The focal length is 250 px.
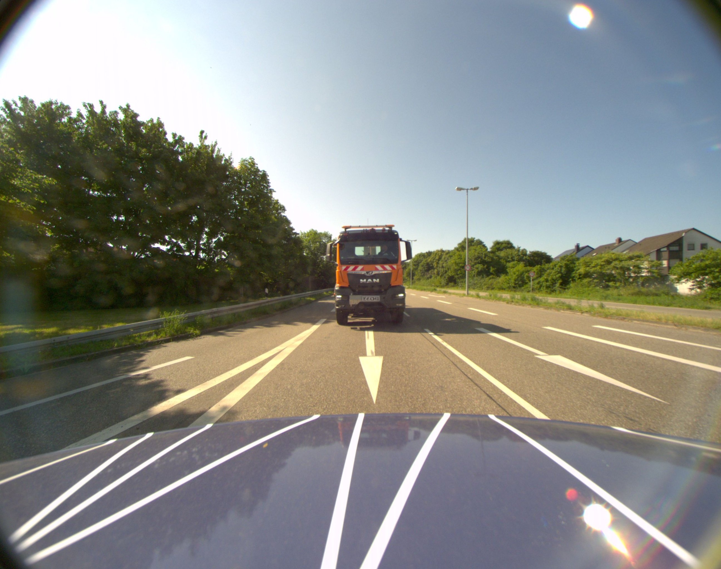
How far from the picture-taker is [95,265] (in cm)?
1311

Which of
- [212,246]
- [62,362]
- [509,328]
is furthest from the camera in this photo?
[212,246]

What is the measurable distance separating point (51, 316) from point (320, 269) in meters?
29.5

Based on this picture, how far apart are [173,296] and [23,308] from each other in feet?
22.0

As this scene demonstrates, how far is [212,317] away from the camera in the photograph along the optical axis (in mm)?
9586

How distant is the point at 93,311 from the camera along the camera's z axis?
14809mm

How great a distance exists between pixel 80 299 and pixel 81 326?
837cm

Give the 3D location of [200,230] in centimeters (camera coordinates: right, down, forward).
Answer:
(-1097, -385, 1722)

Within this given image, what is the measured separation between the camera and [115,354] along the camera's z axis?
6189mm

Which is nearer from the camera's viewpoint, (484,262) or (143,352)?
(143,352)

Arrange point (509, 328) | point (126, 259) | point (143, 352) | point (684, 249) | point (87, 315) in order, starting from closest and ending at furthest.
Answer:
point (143, 352) < point (509, 328) < point (87, 315) < point (126, 259) < point (684, 249)

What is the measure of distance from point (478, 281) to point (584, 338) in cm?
4562

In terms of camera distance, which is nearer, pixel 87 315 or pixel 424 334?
pixel 424 334

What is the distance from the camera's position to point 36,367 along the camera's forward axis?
16.7 ft

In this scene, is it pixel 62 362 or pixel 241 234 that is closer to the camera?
pixel 62 362

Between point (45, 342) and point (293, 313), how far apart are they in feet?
30.1

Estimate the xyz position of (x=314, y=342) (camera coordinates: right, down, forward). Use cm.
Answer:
(-137, 159, 734)

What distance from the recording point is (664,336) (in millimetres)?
6886

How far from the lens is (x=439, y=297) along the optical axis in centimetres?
2348

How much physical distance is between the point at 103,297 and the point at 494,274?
54.9m

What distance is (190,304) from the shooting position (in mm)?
19008

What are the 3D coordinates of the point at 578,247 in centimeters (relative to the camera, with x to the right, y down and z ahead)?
(5730, -1040, 6711)

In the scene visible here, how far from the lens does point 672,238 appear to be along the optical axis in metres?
46.2
